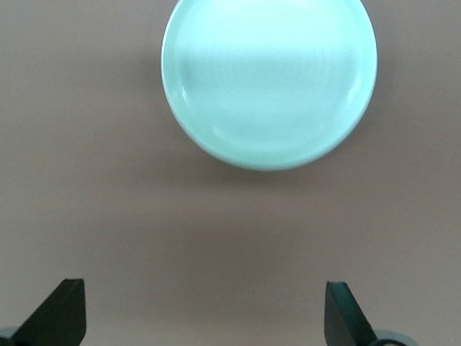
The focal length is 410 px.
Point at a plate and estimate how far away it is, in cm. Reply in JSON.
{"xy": [269, 58], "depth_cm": 36.1}
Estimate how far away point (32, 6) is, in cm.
35.9
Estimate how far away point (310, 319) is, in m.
0.451
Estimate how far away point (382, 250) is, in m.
0.420
